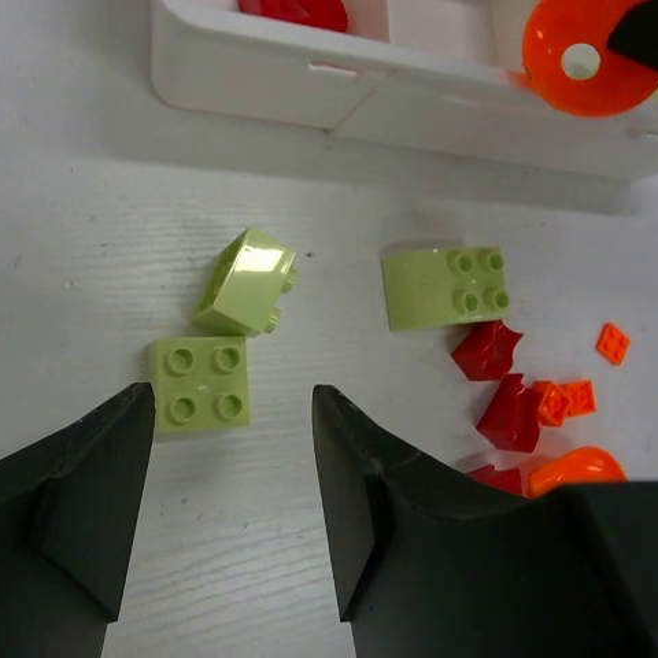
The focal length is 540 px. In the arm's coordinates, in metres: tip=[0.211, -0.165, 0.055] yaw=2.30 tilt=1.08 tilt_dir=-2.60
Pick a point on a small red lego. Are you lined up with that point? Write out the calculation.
Small red lego: at (484, 355)
Going straight down, the gripper lands at: (212, 400)
Error right in the picture ≈ 0.119 m
Error up in the picture ≈ 0.019 m
Picture right, in the arm's axes = (cos(yaw), sin(yaw)) = (cos(2.30), sin(2.30)) = (-0.666, 0.746)
Picture up, in the arm's axes = (-sin(yaw), cos(yaw)) = (-0.746, -0.666)
Move = error right * picture right + error up * picture up = 0.119 * (-0.666, 0.746) + 0.019 * (-0.746, -0.666) = (-0.093, 0.076) m
New position = tip + move = (0.211, -0.165) + (-0.093, 0.076) = (0.118, -0.089) m
Distance to move = sqrt((-0.093)^2 + 0.076^2) = 0.120 m
Lined up (within 0.02 m)? 0.120 >= 0.02, so no
